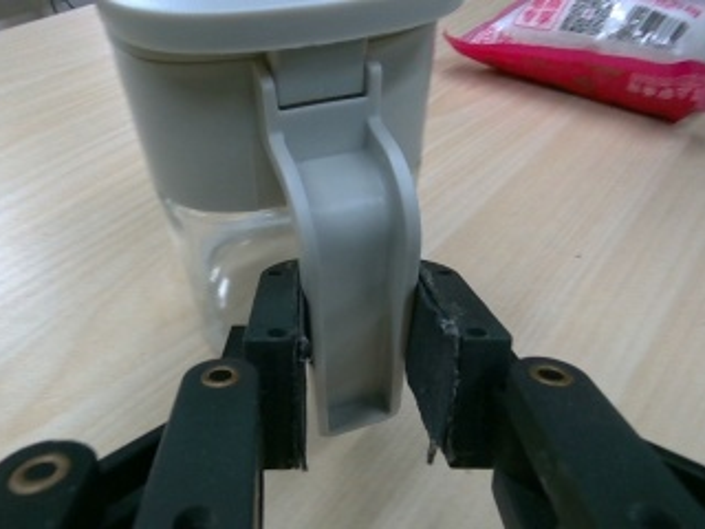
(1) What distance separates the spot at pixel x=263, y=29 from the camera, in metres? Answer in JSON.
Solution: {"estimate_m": 0.068}
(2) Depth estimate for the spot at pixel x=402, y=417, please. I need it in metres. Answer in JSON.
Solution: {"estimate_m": 0.143}
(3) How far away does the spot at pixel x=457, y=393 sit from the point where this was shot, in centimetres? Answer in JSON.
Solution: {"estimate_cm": 7.6}
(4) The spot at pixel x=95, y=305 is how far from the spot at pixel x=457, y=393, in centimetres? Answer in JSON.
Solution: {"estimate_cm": 15.1}
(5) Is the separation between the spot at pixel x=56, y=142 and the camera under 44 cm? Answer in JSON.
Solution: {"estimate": true}
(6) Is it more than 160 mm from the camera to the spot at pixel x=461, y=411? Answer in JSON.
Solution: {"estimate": false}
